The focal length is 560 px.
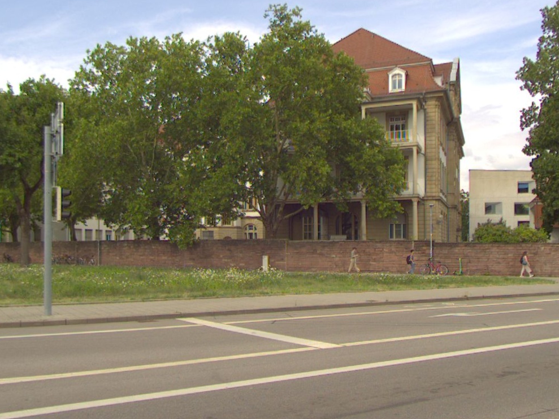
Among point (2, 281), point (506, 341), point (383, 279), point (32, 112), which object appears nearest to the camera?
point (506, 341)

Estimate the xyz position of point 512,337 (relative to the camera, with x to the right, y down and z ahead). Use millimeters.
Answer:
(4191, 2234, 10228)

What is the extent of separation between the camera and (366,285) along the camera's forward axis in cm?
2275

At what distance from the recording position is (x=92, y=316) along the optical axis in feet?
43.9

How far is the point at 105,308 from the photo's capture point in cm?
1438

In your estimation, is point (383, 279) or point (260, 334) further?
point (383, 279)

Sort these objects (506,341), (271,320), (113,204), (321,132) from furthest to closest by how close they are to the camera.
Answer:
1. (113,204)
2. (321,132)
3. (271,320)
4. (506,341)

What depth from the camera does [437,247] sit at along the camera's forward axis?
39071 mm

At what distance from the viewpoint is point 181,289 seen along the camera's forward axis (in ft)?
62.1

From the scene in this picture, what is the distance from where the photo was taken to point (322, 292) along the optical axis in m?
19.7

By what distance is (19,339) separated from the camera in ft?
32.6

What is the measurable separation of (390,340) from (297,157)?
1113 inches

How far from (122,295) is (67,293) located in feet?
6.07

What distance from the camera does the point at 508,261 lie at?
38816 millimetres

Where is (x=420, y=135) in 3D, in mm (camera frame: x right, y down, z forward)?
(12729, -6447, 52095)

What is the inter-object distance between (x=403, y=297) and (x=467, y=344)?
10.7 meters

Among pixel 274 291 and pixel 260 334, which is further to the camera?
pixel 274 291

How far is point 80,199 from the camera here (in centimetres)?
5376

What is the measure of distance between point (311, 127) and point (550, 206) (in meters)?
46.4

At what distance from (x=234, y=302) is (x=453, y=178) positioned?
57146 millimetres

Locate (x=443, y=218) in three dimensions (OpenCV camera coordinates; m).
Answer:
(17.60, 1.06, 61.25)

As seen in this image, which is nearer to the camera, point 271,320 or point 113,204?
point 271,320

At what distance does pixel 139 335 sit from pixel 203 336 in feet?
4.13
